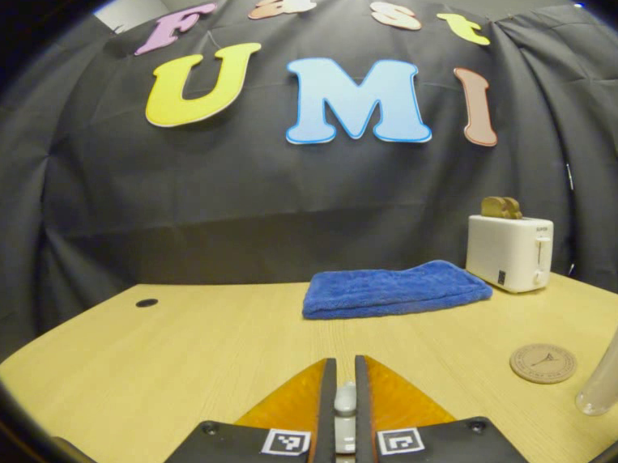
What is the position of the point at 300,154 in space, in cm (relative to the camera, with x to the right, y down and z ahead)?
(-2.6, -22.4, 63.3)

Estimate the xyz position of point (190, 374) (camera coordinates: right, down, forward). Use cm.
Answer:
(-15.8, 19.9, 25.7)

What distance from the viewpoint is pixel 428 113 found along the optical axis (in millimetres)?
618

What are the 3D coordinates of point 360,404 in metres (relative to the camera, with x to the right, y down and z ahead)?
(0.018, 0.078, 0.080)

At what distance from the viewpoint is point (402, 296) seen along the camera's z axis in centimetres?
42.6

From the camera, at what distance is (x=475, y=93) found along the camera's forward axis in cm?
61.3

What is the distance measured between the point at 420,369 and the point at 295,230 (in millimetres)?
468

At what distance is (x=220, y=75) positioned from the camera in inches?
23.43

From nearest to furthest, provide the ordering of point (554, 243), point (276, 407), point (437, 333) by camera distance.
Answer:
point (276, 407) < point (437, 333) < point (554, 243)

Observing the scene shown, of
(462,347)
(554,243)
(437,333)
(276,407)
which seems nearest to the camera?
(276,407)

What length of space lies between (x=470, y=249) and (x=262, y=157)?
0.613 metres

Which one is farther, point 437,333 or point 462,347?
point 437,333

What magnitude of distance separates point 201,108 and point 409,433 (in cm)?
78.9

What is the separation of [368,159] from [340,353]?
0.523 m

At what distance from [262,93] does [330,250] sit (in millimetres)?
536

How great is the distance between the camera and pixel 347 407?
0.079 metres

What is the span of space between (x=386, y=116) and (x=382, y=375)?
69.9 centimetres

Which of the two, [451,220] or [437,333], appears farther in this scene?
[451,220]

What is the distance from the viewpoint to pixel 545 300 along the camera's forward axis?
336 mm

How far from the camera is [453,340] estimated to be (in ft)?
0.960

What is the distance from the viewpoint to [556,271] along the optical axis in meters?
0.596

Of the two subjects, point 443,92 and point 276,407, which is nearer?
point 276,407

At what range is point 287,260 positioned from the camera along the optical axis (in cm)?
64.5
